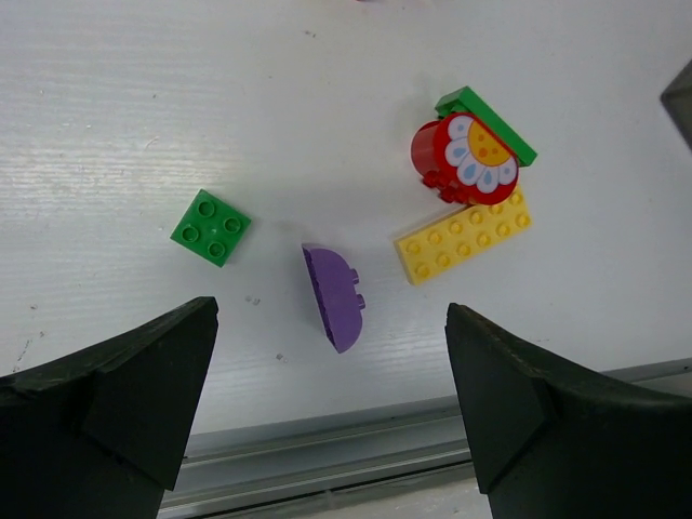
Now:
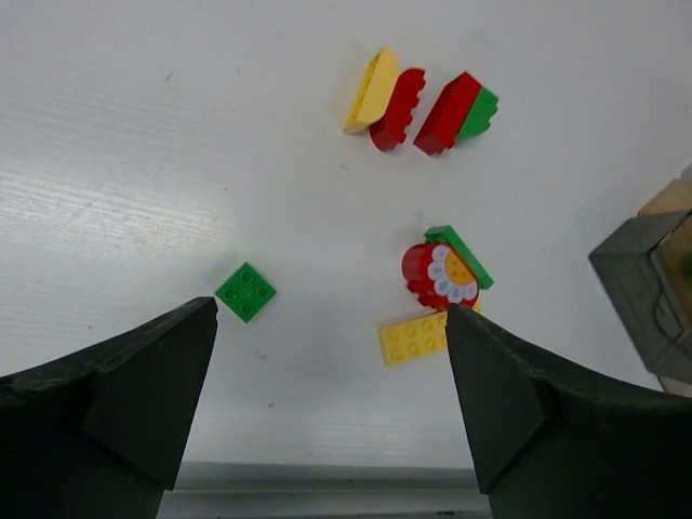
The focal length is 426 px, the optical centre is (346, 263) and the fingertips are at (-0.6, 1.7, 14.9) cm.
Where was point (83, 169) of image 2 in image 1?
out of view
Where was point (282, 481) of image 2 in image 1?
[312, 435]
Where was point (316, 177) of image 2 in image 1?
[272, 54]
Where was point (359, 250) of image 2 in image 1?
[350, 144]
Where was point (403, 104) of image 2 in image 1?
out of view
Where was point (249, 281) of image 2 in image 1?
[210, 213]
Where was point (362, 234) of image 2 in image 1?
[351, 121]
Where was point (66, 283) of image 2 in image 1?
out of view
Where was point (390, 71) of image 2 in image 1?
out of view
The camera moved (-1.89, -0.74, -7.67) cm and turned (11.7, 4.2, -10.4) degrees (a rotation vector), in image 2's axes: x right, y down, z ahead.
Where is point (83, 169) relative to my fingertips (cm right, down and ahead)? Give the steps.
In image 1: out of view, so can't triangulate
Depth by eye: about 28.5 cm
Right of the camera: about -17.8 cm
Down from the camera: about -6.4 cm
From the fingertips = (right, down, depth) - fingertips = (-17.8, -6.4, 28.5) - (-0.6, 1.7, 14.9) = (-17.2, -8.1, 13.6) cm
Between the fingers? no
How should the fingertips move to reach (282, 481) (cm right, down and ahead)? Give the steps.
In image 1: (312, 435)
Lens distortion: small
With the camera's turn undone = (312, 435) rotated by (-11.7, -4.2, 10.4) degrees = (232, 536)
Shift in y = 536 - 481 = 55 px
Pixels from centre = 536 - 263 = 273 px
Depth = (focal length * move down - pixels from centre * move ahead) / shift = (426 * (-0.74) - 273 * (-7.67)) / 55 = (-315.24 - (-2093.91)) / 55 = 1778.67 / 55 = 32.3 cm
Right of the camera: about -4.9 cm
Down from the camera: about 16.7 cm
From the fingertips = (right, down, depth) - fingertips = (-4.9, 16.7, 32.3) - (-0.6, 1.7, 14.9) = (-4.3, 15.0, 17.4) cm
Between the fingers? no
